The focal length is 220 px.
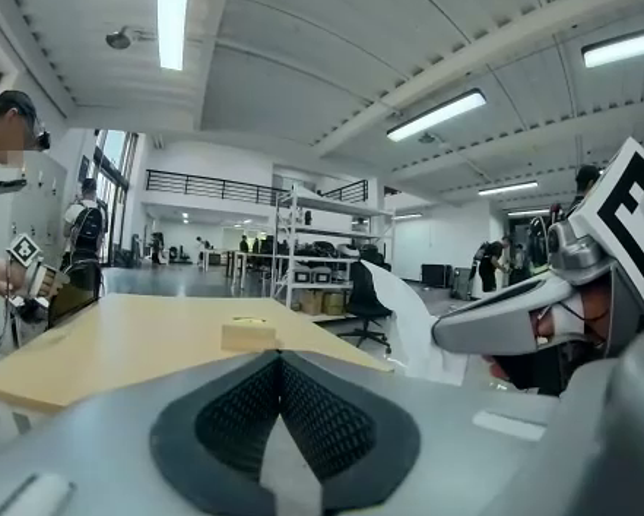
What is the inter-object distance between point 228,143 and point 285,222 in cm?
140.7

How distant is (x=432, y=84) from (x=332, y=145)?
5.313ft

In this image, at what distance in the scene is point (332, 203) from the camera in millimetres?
3120

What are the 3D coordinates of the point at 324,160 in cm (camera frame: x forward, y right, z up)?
(343.3, 8.1, 159.8)

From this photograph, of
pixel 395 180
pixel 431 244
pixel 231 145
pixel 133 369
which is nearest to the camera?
pixel 133 369

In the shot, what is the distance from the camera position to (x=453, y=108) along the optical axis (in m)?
1.778

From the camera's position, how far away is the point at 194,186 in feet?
14.204

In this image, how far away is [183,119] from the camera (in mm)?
2138

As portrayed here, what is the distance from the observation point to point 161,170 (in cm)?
392.2

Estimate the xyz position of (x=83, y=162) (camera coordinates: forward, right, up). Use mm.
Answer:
(1964, -3518, 1435)

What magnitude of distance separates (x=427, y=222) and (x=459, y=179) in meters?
1.850

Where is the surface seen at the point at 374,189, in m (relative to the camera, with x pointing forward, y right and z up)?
(4.147, 1.031, 1.303)

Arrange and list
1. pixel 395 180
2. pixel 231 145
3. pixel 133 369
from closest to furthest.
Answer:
pixel 133 369 → pixel 231 145 → pixel 395 180

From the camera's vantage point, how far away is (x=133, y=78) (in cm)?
132.9

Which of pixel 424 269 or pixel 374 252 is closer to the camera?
pixel 374 252

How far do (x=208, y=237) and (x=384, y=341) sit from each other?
15.270ft

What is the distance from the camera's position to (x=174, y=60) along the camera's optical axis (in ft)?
3.427

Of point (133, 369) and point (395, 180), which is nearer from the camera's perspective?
point (133, 369)

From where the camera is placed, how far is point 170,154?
3.968m

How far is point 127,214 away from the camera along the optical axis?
147.59 inches

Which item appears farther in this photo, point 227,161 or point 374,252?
point 227,161

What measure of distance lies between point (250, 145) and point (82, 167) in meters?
2.694

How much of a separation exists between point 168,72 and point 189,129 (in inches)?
33.51
